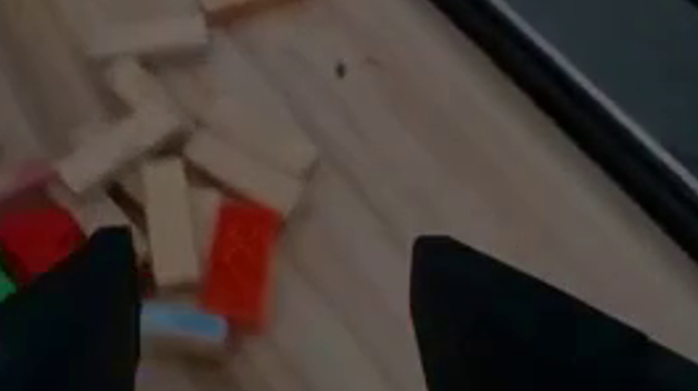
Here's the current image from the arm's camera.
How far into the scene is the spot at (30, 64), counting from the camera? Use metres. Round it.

0.54m

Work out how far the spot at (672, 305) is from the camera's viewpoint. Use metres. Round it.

0.50m

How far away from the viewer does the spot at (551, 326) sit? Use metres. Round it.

0.08m

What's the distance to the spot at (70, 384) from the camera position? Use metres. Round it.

0.07m

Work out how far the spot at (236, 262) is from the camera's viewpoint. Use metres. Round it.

0.46m

